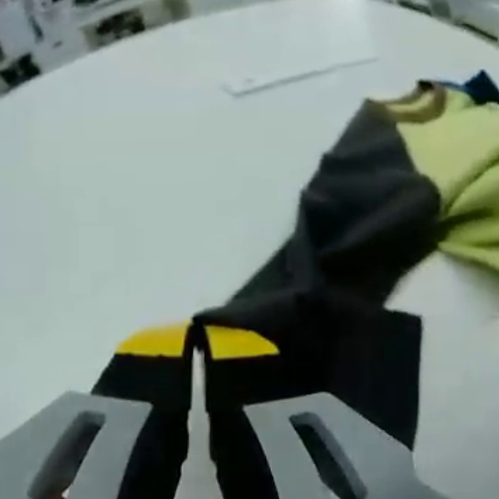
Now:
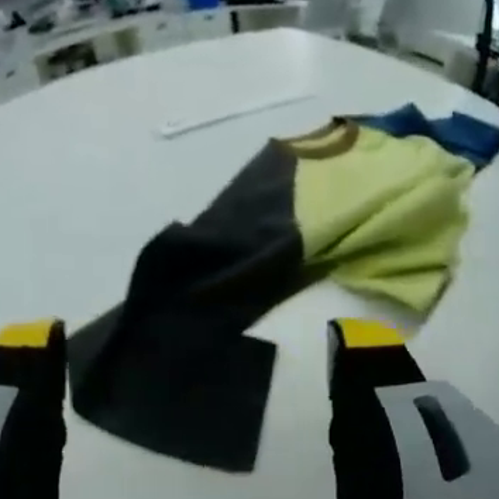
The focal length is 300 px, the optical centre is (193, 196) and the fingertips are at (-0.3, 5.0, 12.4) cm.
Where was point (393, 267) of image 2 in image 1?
[492, 236]
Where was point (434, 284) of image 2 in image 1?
out of view
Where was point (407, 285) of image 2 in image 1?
out of view
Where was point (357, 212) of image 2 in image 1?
[463, 178]
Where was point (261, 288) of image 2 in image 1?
[392, 256]
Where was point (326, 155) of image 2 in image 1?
[423, 120]
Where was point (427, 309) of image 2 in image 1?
out of view
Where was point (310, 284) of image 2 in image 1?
[427, 251]
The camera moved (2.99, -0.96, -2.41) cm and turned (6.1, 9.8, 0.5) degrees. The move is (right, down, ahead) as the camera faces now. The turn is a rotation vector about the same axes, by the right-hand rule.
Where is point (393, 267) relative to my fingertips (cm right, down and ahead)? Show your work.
Match in image 1: (492, 236)
Lens distortion: too large to triangulate
Estimated depth ≈ 17.5 cm
Right of the camera ≈ 14.3 cm
Down from the camera ≈ 5.0 cm
From the fingertips = (right, down, depth) - fingertips = (14.3, 5.0, 17.5) - (-0.3, 5.0, 12.4) = (14.6, 0.0, 5.1) cm
Between the fingers? no
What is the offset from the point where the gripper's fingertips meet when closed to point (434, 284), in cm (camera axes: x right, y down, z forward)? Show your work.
Match in image 1: out of view, so can't triangulate
Estimated depth ≈ 15.3 cm
Right of the camera ≈ 17.0 cm
Down from the camera ≈ 6.1 cm
From the fingertips = (right, down, depth) - fingertips = (17.0, 6.1, 15.3) - (-0.3, 5.0, 12.4) = (17.3, 1.1, 2.9) cm
Between the fingers? no
